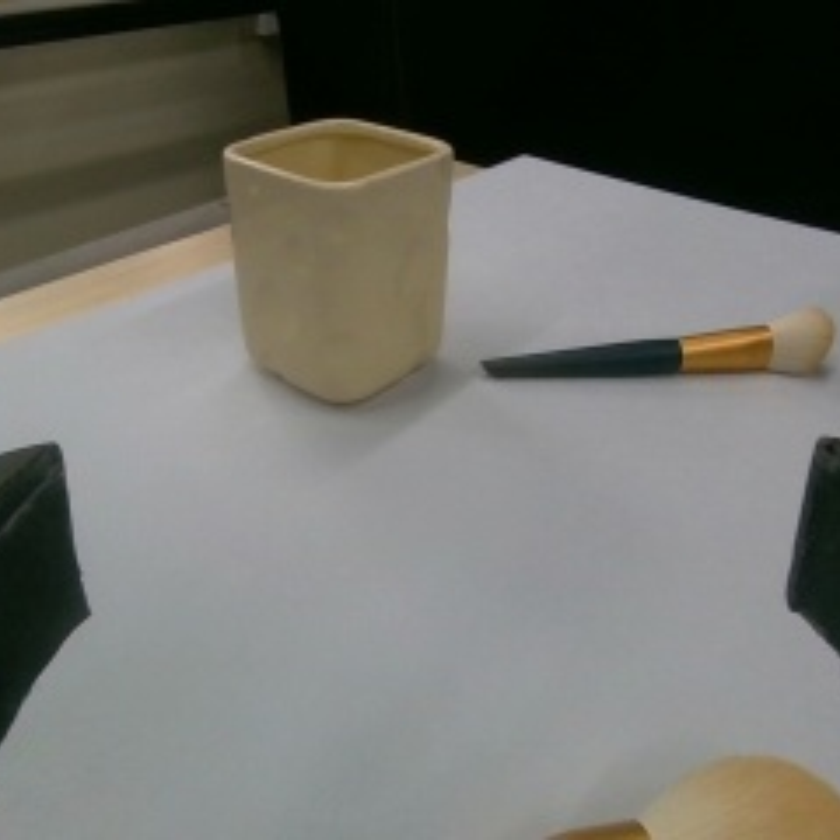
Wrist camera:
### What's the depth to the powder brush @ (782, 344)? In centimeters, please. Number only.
37.0

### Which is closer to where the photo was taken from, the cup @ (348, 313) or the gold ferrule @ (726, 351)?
cup

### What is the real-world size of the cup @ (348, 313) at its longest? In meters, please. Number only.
0.137

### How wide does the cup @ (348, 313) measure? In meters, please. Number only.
0.095

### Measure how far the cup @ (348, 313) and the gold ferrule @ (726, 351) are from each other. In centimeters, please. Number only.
19.3

